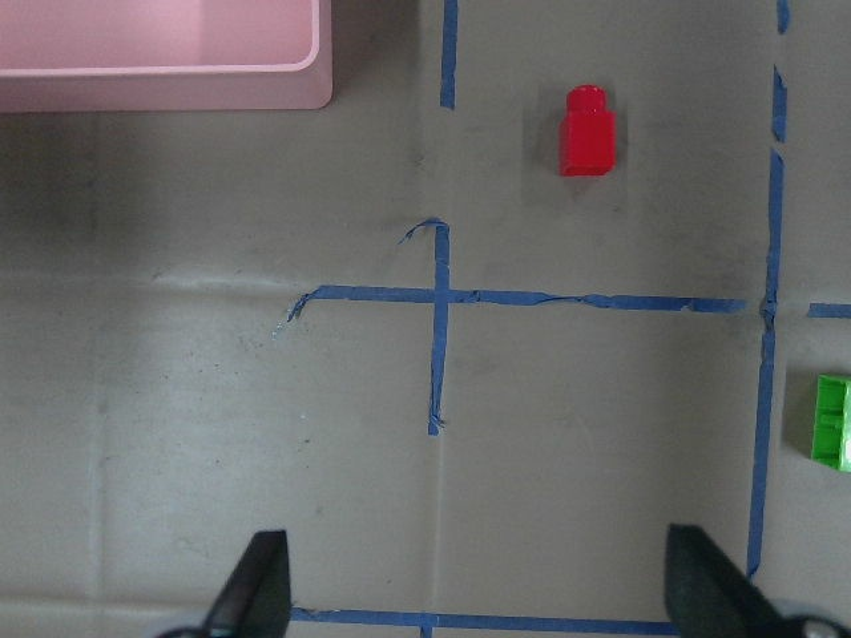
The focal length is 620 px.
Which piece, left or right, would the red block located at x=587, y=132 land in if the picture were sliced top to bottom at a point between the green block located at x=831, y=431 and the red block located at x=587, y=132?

left

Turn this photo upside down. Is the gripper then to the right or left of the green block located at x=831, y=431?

right

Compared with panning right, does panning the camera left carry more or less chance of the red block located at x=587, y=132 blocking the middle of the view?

less

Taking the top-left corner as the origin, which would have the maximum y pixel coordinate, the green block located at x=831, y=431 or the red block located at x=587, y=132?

the green block

